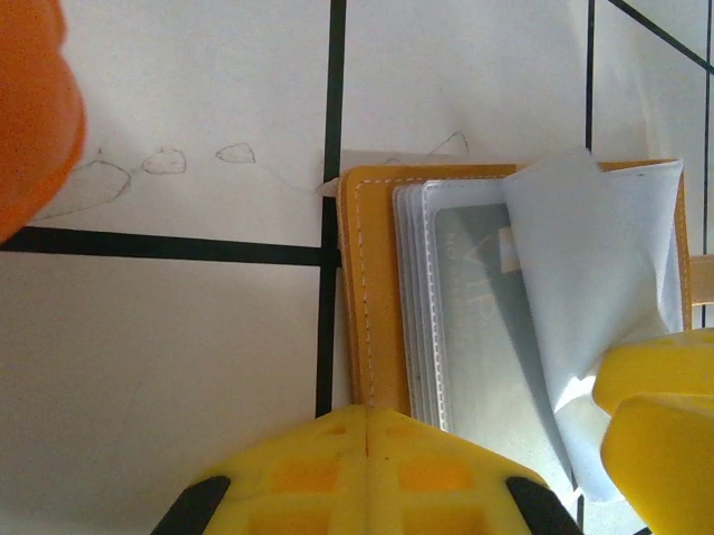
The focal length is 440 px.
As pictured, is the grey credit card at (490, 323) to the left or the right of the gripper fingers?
Right.
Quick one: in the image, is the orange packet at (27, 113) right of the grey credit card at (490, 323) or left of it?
Left.
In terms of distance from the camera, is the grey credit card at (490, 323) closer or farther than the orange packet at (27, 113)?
Farther.
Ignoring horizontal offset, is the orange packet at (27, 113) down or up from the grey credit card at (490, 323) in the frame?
Up.
